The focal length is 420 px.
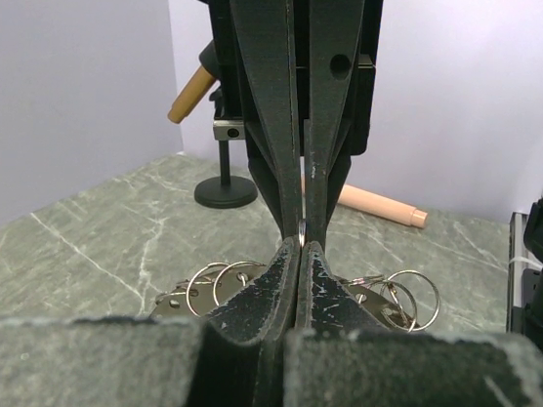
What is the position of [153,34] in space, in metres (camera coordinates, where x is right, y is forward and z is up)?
(-0.227, 0.849, 0.330)

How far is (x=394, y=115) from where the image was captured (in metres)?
0.722

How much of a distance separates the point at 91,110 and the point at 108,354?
2.669ft

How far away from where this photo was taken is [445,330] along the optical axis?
1.478 ft

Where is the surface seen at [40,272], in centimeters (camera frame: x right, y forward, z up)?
(-28.9, 56.7, -8.7)

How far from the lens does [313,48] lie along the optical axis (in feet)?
0.509

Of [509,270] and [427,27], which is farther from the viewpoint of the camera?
[427,27]

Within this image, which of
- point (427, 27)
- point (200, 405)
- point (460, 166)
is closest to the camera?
point (200, 405)

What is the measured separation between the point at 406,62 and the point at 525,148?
0.241 meters

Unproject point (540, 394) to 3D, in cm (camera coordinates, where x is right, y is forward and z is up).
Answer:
(2.0, 2.8, -1.4)

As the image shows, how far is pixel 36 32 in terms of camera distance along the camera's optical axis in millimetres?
657

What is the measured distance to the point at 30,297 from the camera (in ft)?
1.723

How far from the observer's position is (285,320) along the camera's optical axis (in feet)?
0.270

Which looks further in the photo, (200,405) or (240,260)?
(240,260)

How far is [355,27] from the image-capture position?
15.3cm

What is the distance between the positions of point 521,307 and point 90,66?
29.58 inches

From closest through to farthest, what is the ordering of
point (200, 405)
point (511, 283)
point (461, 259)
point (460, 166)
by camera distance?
point (200, 405) → point (511, 283) → point (461, 259) → point (460, 166)

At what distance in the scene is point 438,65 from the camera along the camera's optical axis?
65.4 centimetres

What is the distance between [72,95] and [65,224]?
21.9 centimetres

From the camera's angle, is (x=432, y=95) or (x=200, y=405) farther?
(x=432, y=95)

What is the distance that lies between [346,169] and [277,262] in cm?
9.7

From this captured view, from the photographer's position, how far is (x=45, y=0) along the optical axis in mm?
656

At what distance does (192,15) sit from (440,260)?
25.92 inches
